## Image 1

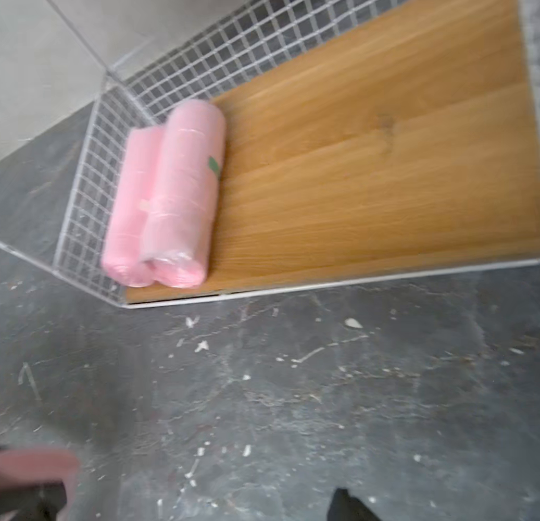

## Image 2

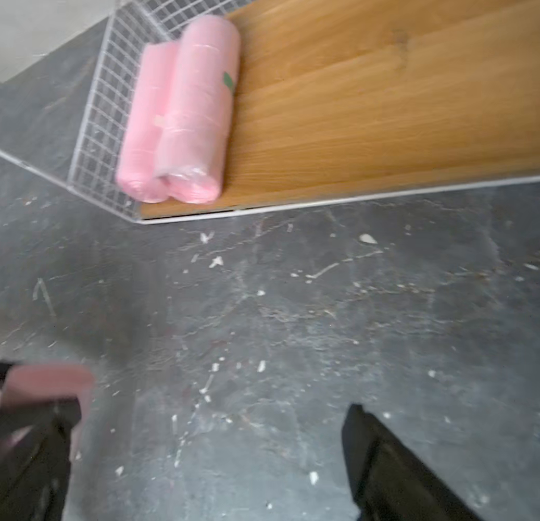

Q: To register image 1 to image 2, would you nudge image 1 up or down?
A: Up.
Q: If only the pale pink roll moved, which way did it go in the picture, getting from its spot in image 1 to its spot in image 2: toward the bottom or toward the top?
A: Toward the top.
